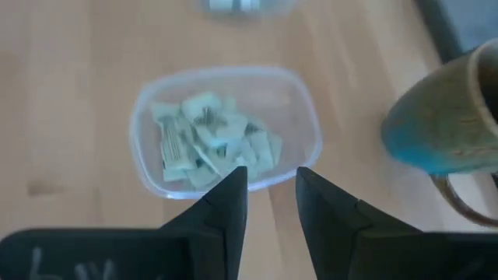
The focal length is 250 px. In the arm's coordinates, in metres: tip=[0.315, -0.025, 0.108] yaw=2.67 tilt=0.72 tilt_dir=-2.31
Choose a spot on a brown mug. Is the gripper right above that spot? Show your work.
Brown mug: at (450, 117)
Where the gripper would land: (228, 204)
Error right in the image ≈ 0.155 m
Error up in the image ≈ 0.062 m
Image right, in the arm's axes = (cos(yaw), sin(yaw)) = (cos(2.67), sin(2.67)) = (-0.891, 0.454)
Image up, in the arm's axes = (-sin(yaw), cos(yaw)) = (-0.454, -0.891)
Move = error right × image right + error up × image up = 0.155 × (-0.891, 0.454) + 0.062 × (-0.454, -0.891) = (-0.166, 0.015) m
Goal = tip + move = (0.315, -0.025) + (-0.166, 0.015) = (0.149, -0.010) m
Distance to move = √((-0.166)² + 0.015²) = 0.167 m
Lined up (within 0.02 m)? 0.167 ≥ 0.02, so no
